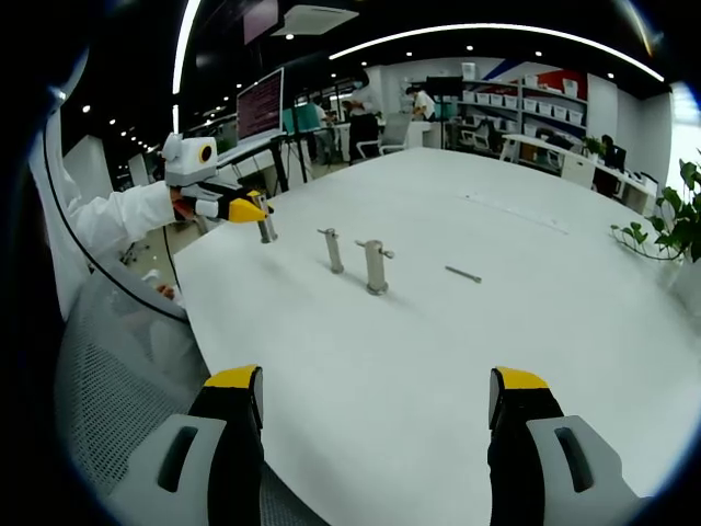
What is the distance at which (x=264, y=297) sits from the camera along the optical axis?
29.4cm

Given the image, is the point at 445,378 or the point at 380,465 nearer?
the point at 380,465

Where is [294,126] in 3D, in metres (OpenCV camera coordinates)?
(-0.581, -1.143, 1.558)

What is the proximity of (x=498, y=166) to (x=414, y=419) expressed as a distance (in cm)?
95.7

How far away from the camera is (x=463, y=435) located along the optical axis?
0.455 ft

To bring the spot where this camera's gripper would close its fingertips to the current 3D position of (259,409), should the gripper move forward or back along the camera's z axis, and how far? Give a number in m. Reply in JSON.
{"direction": "back", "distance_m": 0.042}

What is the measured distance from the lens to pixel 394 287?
0.937 ft

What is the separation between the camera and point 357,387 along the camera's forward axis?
18.8cm

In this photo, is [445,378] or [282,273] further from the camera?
[282,273]

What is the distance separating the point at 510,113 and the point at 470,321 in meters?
5.20

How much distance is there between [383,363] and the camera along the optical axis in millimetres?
205

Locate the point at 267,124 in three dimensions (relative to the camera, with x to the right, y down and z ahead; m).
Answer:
(-0.330, -0.483, 0.620)

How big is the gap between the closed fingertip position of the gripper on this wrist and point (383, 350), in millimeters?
95

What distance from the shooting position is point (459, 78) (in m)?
2.54

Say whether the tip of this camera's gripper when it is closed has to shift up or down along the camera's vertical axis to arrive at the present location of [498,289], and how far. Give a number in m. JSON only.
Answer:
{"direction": "up", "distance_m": 0.035}

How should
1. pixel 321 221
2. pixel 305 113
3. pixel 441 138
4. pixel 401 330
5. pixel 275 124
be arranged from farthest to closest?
pixel 441 138
pixel 305 113
pixel 275 124
pixel 321 221
pixel 401 330

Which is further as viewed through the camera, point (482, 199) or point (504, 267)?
point (482, 199)

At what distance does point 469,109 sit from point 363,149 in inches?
136.52

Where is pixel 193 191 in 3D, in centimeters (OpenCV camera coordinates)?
(-22.7, -10.2, 23.1)

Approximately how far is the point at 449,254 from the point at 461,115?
5.35 metres

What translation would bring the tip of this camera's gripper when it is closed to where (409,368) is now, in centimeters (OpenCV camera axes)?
(3.5, 3.0, 7.2)

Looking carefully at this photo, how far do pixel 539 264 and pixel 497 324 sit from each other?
0.511 feet

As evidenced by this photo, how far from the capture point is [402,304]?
0.862 ft

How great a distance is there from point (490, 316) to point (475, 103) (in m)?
5.38

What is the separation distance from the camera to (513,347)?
19.3 cm

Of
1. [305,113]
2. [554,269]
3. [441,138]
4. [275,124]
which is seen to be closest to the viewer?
[554,269]

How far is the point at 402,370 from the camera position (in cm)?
19.7
